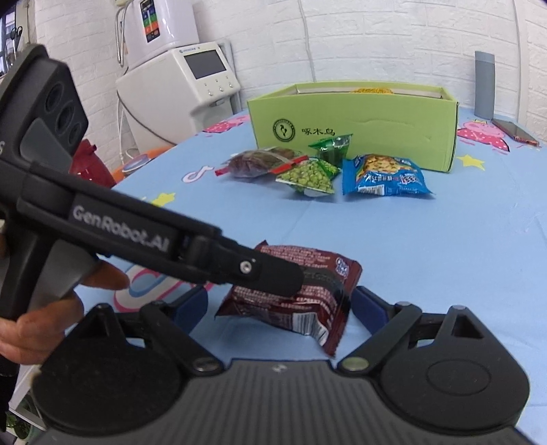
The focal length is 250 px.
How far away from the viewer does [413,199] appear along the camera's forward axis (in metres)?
0.233

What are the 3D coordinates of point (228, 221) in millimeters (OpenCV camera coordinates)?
(-55, -7, 256)

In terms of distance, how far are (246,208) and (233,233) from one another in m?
0.041

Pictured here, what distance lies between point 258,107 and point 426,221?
0.876ft

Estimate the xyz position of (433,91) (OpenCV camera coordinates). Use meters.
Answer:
(0.250, -0.227, 0.322)

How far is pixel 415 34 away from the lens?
485 millimetres

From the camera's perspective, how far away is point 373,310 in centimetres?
11.2

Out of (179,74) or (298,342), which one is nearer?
(298,342)

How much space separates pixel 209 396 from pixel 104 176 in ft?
2.210

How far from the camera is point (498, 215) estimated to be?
188 mm

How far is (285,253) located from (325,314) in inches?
1.94

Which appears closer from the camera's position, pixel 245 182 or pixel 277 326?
pixel 277 326

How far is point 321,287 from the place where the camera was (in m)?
0.139

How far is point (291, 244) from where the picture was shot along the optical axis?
0.213m

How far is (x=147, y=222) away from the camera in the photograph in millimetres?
68

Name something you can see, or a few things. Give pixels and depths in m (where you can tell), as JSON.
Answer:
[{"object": "phone", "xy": [515, 131]}, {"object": "grey cylinder", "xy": [484, 84]}, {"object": "blue cookie packet", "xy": [382, 174], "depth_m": 0.233}, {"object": "green pea packet", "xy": [307, 176], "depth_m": 0.251}, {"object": "green box", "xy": [355, 116], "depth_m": 0.279}, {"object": "small green packet", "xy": [331, 147], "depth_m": 0.284}]

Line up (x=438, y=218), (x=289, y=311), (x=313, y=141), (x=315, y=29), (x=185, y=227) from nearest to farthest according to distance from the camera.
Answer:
1. (x=185, y=227)
2. (x=289, y=311)
3. (x=438, y=218)
4. (x=313, y=141)
5. (x=315, y=29)

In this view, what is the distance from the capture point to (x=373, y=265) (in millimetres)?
179
